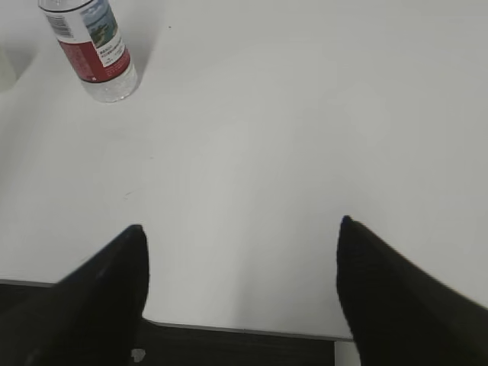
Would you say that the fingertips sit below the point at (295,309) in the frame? no
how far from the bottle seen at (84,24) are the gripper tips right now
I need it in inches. 13.1 inches
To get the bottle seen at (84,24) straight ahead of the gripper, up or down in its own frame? up
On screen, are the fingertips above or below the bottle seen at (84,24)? below
